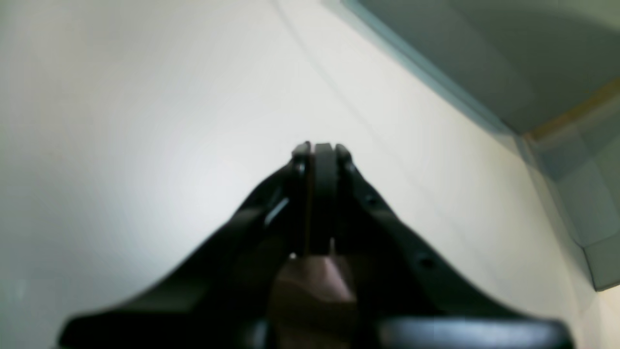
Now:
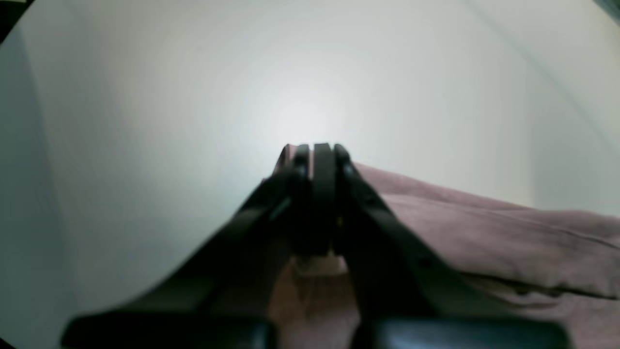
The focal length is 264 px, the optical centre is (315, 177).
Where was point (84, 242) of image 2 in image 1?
out of view
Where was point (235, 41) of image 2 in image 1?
[129, 148]
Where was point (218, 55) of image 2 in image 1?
[101, 164]
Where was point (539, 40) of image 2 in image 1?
[427, 163]
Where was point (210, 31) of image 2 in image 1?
[97, 133]
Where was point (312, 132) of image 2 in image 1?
hidden
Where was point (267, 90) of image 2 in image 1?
[160, 213]
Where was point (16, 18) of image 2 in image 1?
out of view
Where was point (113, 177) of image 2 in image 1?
out of view
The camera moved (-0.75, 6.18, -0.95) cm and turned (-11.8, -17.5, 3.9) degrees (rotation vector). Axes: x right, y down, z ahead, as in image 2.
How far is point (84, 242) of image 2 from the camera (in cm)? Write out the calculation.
Match in image 1: out of view, so can't triangulate
Depth ≈ 15.8 cm
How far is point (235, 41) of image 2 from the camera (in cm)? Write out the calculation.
Match in image 1: (129, 148)
Lens distortion: small
Without the rotation = (129, 148) rotated by (11.8, 17.5, -3.9) degrees = (224, 108)
Parallax in y = 108 - 41 = 67 px
Pixels from centre = 108 - 177 = -69 px
Depth = (focal length · move down - pixels from centre · move ahead) / parallax = (264 · 6.18 - (-69) · (-0.95)) / 67 = (1631.52 - 65.55) / 67 = 1565.97 / 67 = 23.4 cm
